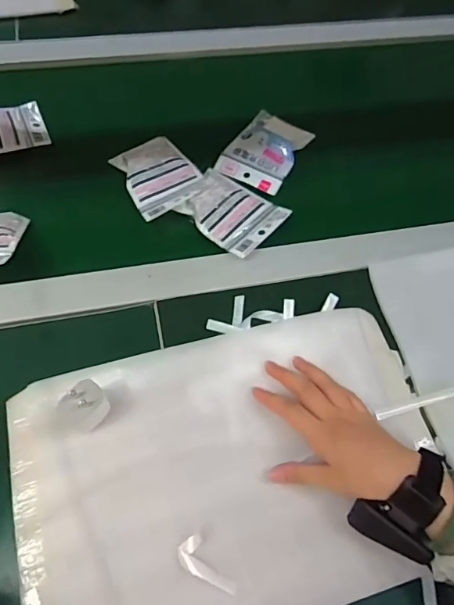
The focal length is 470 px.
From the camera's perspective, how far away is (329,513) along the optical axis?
0.44m

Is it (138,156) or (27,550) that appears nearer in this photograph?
(27,550)

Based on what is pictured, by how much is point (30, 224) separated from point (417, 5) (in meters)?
0.95

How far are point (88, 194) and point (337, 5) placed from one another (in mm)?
773

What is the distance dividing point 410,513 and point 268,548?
0.14 m

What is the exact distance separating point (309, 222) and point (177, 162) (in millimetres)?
202

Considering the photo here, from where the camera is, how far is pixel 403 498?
15.47 inches

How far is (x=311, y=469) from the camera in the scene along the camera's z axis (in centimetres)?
42.9

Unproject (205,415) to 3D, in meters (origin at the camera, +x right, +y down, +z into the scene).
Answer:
(-0.022, 0.115, 0.474)

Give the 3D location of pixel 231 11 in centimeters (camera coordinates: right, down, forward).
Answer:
(0.9, -60.2, 96.6)

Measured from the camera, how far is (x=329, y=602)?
0.42m

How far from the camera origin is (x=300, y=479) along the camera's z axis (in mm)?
432

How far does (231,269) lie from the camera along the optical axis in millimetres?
563

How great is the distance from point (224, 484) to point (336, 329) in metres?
0.20

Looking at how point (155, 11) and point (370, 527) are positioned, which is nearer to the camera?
point (370, 527)

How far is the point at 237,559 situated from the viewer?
44.2 centimetres

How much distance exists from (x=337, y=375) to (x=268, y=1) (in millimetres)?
838

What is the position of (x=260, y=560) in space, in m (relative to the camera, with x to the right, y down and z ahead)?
(0.031, 0.242, 0.438)

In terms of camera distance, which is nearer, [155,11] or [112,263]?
[112,263]

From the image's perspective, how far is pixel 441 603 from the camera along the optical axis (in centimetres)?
41.2

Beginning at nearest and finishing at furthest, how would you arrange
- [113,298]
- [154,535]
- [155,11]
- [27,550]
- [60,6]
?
[27,550]
[154,535]
[113,298]
[60,6]
[155,11]

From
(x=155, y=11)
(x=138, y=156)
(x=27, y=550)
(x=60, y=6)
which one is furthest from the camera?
(x=155, y=11)

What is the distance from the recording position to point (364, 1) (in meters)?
1.02
